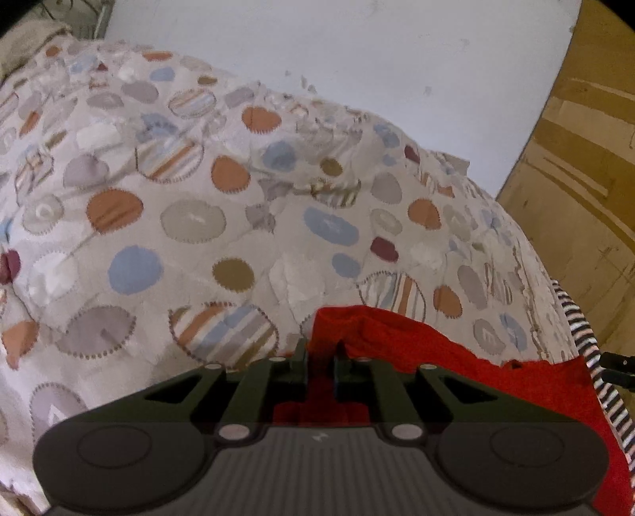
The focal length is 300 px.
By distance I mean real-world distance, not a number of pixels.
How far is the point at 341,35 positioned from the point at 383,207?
101.0 centimetres

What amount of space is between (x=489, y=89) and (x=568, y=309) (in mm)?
1025

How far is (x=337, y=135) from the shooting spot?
16.34 inches

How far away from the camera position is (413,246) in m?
0.36

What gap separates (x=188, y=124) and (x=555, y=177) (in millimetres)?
1311

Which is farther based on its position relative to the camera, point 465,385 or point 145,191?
point 145,191

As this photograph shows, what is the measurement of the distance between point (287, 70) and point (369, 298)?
3.769 ft

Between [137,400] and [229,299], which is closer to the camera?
[137,400]

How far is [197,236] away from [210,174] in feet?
0.31

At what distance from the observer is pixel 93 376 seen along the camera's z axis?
0.420 feet

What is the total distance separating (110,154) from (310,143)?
267mm

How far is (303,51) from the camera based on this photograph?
949 millimetres

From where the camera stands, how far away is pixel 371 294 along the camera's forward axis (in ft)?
0.92

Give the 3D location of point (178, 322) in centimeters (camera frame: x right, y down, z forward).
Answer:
(-9.7, 3.3, 18.2)

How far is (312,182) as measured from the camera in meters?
0.38

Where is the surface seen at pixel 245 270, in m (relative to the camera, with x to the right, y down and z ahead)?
(-0.065, -0.004, 0.246)

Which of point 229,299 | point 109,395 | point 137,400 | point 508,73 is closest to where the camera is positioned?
point 137,400

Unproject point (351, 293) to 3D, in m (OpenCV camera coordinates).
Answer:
(0.028, 0.017, 0.273)

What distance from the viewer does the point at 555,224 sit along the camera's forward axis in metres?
0.88

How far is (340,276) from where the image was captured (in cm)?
28.4

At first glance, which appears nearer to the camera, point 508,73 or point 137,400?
point 137,400

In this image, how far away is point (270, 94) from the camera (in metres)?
0.43

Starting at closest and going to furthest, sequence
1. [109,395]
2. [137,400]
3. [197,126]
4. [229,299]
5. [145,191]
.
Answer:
1. [137,400]
2. [109,395]
3. [229,299]
4. [145,191]
5. [197,126]
